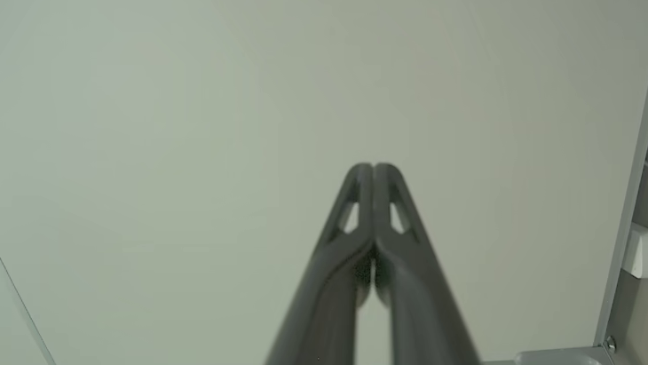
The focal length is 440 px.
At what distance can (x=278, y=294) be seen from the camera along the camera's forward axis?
867 mm

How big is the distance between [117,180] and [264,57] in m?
0.339

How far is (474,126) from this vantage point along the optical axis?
0.664 m

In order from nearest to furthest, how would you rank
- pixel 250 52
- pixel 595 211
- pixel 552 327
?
pixel 250 52 → pixel 595 211 → pixel 552 327

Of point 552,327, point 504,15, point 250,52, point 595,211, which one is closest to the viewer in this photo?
point 504,15

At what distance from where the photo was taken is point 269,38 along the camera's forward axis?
0.631 m

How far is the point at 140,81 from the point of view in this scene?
2.238 ft

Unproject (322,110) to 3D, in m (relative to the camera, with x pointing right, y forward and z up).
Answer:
(-0.002, 0.676, 0.112)

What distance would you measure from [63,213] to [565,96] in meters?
0.866

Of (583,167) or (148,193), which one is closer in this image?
(583,167)

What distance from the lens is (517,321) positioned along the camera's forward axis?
0.856 m

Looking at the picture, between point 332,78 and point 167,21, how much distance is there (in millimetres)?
246

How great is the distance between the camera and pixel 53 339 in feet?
3.219

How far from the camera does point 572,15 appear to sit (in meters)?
0.567

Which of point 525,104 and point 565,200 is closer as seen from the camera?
point 525,104

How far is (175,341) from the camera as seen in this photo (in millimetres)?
955

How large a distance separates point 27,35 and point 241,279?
52.0 centimetres

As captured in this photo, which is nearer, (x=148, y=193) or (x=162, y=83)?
(x=162, y=83)

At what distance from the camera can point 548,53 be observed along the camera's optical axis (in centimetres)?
59.6

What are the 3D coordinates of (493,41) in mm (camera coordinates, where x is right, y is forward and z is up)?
(245, 598, 205)

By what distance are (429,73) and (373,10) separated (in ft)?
0.405

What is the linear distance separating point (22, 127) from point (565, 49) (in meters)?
0.852

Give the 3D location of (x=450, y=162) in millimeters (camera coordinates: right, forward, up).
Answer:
(207, 698, 32)
